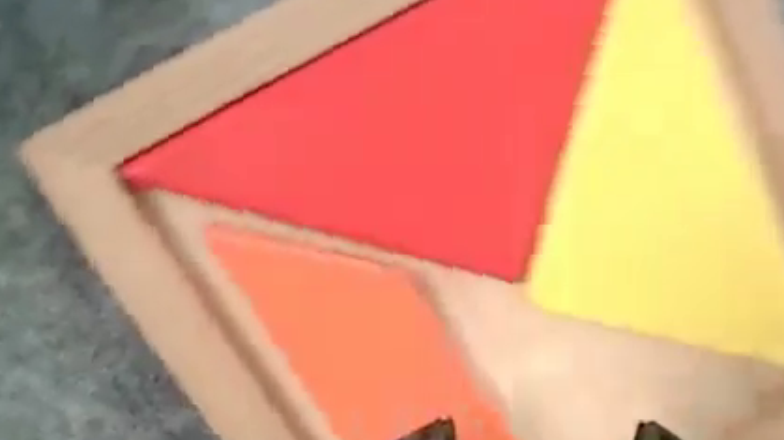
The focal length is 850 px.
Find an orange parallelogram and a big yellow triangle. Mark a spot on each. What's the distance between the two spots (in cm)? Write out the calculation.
Orange parallelogram: at (365, 352), depth: about 15.1 cm
Big yellow triangle: at (683, 221), depth: about 16.1 cm
Gap across the image: about 6.3 cm
Depth gap = 16.1 - 15.1 = 1.0 cm
Straight-line distance = sqrt(gap across the image^2 + depth gap^2) = sqrt(6.3^2 + 1.0^2) = 6.4 cm
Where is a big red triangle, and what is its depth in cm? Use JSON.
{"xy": [420, 146], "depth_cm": 14.5}
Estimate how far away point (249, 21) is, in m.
0.135
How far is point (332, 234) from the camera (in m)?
0.146
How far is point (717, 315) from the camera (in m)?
0.167
